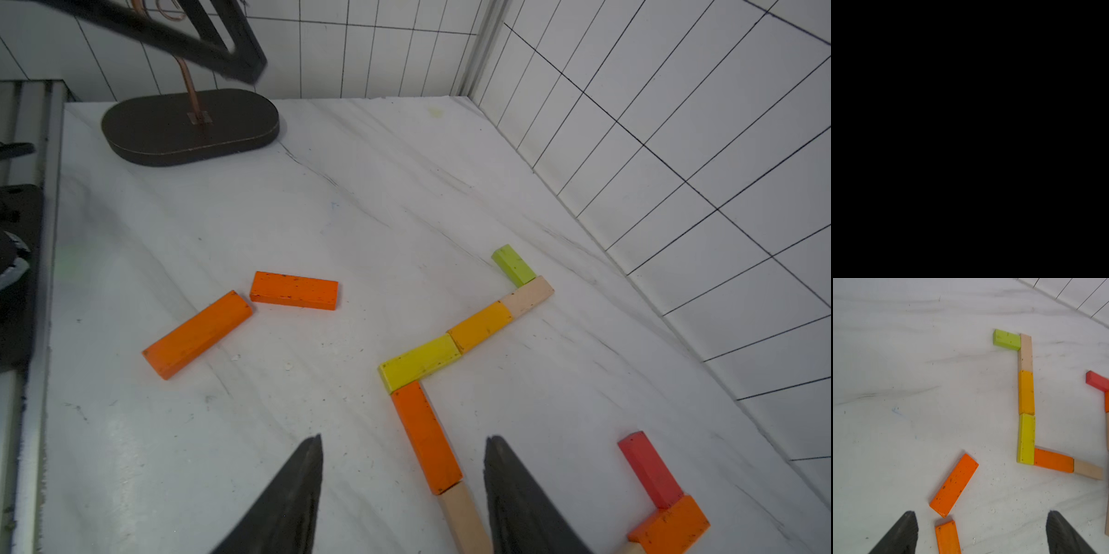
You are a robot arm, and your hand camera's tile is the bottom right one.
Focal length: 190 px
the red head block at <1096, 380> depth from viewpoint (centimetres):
45
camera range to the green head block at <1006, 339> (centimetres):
39
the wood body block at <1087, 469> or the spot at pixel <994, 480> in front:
spot at pixel <994, 480>
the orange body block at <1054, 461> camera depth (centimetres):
35
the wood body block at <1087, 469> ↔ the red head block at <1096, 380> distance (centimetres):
21
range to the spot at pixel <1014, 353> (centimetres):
41
